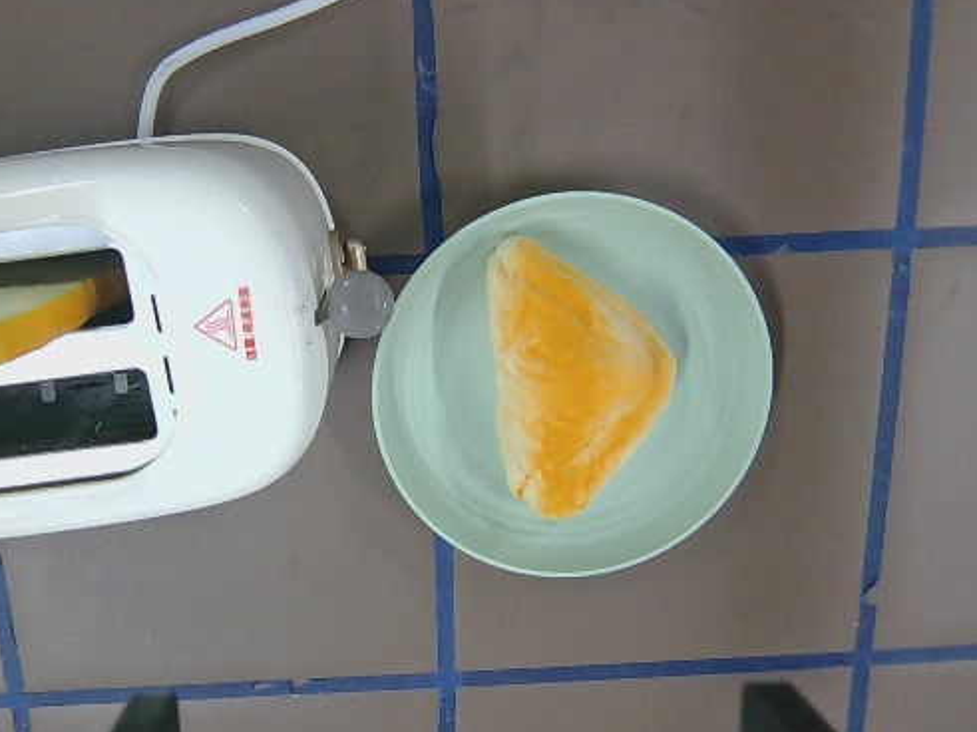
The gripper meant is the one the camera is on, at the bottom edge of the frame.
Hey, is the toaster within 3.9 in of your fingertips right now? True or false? False.
